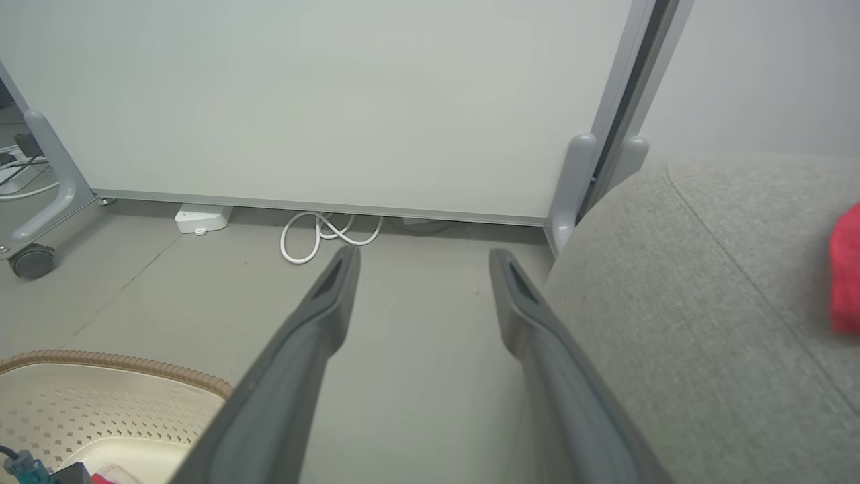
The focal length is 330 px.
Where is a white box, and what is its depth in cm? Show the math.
Position in the image: (202, 216)
Edge pixels: (175, 218), (228, 221)
Span in the image = √((228 - 175)² + (221 - 218)²) = 53 px
Real span ≈ 10.2 cm
Depth = focal length · real span / span in the image = 330 · 10.2 / 53 = 63.5 cm
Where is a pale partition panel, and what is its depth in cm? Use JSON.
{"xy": [336, 101], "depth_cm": 49.9}
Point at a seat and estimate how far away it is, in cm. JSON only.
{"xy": [672, 303], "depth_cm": 16.0}
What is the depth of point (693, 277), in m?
0.159
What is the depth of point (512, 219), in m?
0.617
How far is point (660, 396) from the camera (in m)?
0.148
